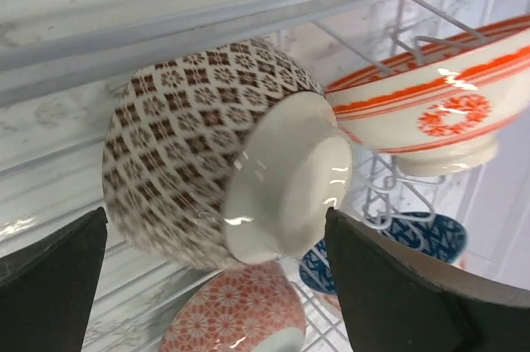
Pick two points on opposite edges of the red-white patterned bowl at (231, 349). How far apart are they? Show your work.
Actual size ≈ 9.3 cm
Edges: (166, 332), (304, 332)
Size in pixels = 304 − 166 = 138 px
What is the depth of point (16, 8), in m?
0.151
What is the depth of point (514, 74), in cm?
15.1
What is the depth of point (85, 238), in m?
0.128
